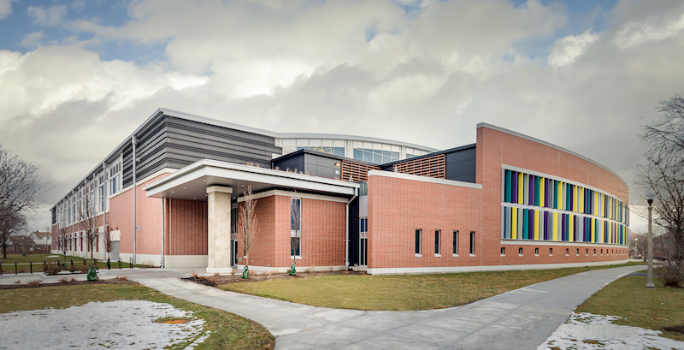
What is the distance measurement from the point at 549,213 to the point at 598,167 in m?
16.8

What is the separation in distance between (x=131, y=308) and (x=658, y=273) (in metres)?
28.0

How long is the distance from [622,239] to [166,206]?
2475 inches

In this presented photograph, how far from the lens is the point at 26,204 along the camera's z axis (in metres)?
29.9

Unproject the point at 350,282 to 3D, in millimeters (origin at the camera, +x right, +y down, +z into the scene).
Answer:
(471, 5654, 20391)

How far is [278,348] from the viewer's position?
8414mm

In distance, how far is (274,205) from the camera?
86.7 ft

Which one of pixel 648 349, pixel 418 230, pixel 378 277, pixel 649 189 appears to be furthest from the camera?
pixel 418 230

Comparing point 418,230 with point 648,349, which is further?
point 418,230

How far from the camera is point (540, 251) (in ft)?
121

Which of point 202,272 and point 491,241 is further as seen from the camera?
point 491,241

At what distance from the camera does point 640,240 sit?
7944cm

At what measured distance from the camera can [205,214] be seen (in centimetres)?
3425

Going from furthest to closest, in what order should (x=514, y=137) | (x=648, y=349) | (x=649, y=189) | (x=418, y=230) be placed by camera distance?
(x=514, y=137) → (x=418, y=230) → (x=649, y=189) → (x=648, y=349)

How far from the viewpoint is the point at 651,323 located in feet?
36.3

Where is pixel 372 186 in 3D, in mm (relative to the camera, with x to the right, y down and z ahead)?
(1983, 782, 25375)

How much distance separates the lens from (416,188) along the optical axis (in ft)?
90.1

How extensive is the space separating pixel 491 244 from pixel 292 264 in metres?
17.1

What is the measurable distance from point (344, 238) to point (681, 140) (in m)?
20.7

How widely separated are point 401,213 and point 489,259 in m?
10.2

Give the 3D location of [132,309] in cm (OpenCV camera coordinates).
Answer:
(-683, 438, 1269)

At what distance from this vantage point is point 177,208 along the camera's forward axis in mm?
32750

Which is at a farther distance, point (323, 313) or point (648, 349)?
point (323, 313)
